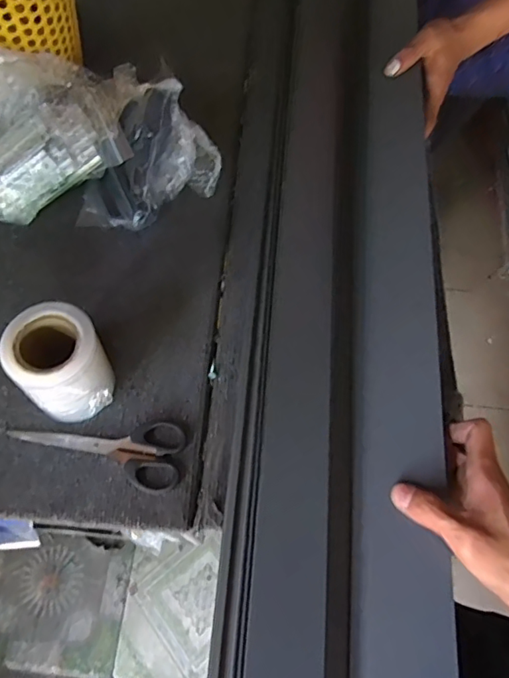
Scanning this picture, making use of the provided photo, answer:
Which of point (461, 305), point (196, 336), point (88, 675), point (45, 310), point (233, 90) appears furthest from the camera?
point (461, 305)

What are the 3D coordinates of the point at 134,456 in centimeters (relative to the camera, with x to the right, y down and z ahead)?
(-11.5, 11.1, 49.8)

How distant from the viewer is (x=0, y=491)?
19.14 inches

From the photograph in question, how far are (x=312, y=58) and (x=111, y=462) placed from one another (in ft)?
1.68

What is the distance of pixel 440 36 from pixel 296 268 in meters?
0.35

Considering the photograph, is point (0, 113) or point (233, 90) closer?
point (0, 113)

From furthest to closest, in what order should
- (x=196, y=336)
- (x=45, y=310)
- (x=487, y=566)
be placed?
(x=196, y=336)
(x=45, y=310)
(x=487, y=566)

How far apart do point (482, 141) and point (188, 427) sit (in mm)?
1747

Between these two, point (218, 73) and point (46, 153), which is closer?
point (46, 153)

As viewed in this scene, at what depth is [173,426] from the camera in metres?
0.52

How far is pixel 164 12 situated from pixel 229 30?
0.342 ft

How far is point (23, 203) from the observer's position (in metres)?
0.58

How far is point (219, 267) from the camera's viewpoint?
0.60m

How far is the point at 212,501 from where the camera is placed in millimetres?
491

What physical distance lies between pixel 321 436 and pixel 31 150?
442mm

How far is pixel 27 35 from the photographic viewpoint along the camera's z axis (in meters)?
0.58

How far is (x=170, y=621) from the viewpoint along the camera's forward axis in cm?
134.1

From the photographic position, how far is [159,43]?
74.5 cm

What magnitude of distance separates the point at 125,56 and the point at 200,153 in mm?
232

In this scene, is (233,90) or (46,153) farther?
(233,90)

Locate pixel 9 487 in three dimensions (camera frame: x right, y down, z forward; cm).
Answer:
(-23.0, 13.8, 48.8)

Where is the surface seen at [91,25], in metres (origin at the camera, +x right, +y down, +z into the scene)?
(-0.242, -0.467, 0.752)

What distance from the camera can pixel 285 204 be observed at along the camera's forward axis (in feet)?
1.78
